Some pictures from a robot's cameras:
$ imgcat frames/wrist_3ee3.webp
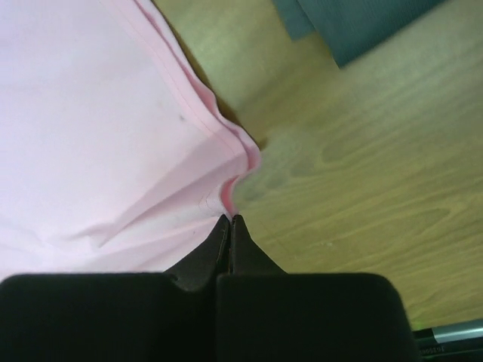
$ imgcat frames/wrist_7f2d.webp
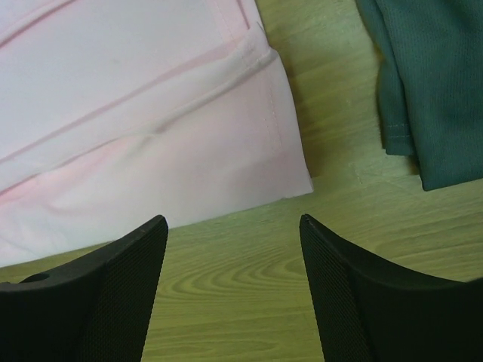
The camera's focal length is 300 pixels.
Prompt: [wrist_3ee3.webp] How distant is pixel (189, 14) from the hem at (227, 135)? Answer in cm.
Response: 7.3 centimeters.

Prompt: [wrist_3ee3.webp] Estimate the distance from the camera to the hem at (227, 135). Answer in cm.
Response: 19.3 centimeters.

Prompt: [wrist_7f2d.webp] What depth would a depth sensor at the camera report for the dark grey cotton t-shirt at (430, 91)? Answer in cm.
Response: 14.6 centimeters.

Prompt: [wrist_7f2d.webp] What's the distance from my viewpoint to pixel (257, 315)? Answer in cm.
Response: 25.3 centimeters.

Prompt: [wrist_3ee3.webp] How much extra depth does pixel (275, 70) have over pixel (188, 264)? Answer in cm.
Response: 8.3 centimeters.

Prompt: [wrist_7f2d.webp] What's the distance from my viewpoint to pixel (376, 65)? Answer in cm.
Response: 16.7 centimeters.

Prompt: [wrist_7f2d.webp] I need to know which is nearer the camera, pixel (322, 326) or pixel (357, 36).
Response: Pixel (322, 326).

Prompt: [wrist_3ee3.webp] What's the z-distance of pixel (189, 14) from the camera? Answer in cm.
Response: 16.2 centimeters.

